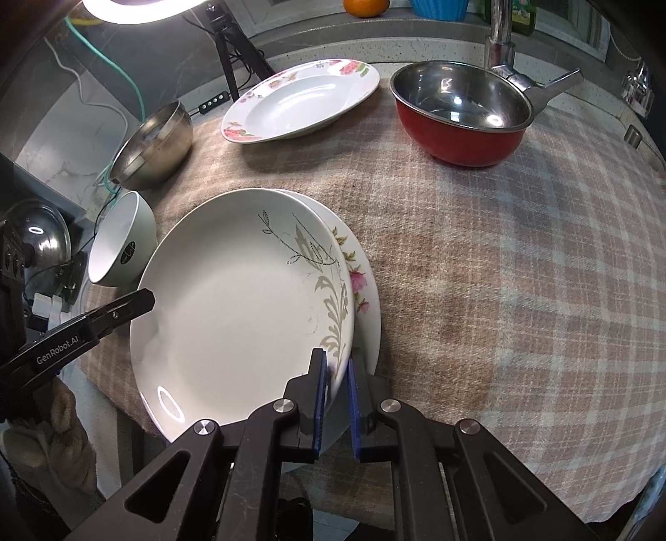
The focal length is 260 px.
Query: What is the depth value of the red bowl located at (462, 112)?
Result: Looks like 16 cm.
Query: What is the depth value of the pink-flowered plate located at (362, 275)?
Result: Looks like 14 cm.
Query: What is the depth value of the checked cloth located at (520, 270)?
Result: Looks like 14 cm.
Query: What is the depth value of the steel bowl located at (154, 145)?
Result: Looks like 21 cm.
